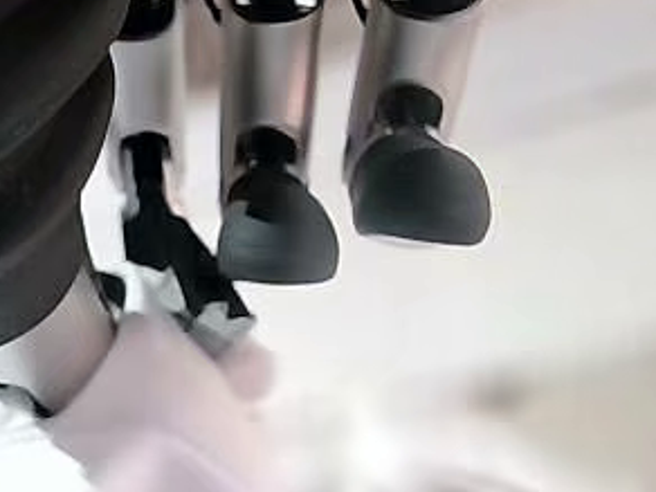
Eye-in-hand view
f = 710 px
Could you estimate how far the spot at (73, 421) is from the camera? Answer: approximately 5.6 inches
At what distance from the camera does the spot at (234, 259) appear? Answer: approximately 5.2 inches
If I'm looking through this camera, how far away is the spot at (293, 52)? Answer: approximately 5.7 inches
What's the spatial distance between the spot at (293, 52) and the spot at (234, 259)? Answer: approximately 1.7 inches
If I'm looking through this camera, how far away is the spot at (30, 371)? Answer: approximately 5.0 inches
Checking: how far is the spot at (73, 421) from the spot at (99, 293)? Answer: approximately 1.1 inches
